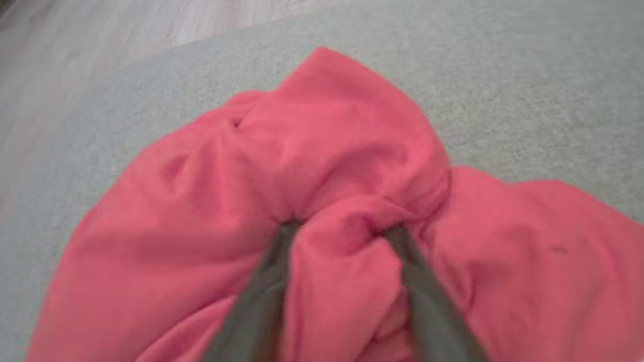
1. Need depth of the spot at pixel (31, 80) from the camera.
Approximately 102.6 centimetres.
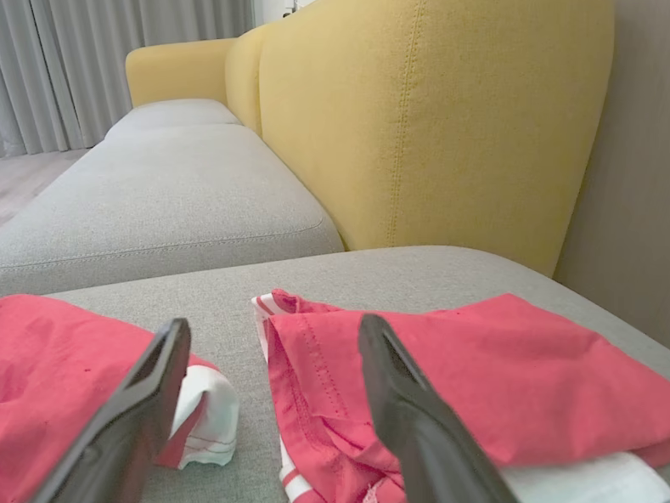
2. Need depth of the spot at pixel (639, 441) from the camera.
Approximately 20.9 centimetres.
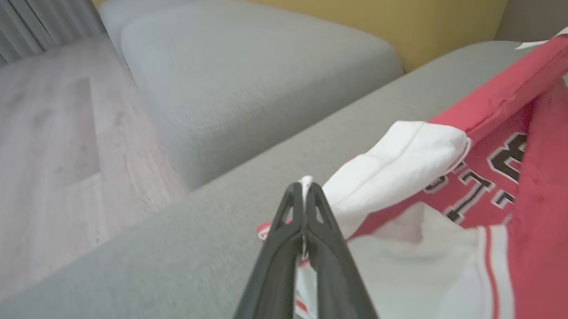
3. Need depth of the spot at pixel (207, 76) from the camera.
Approximately 54.4 centimetres.
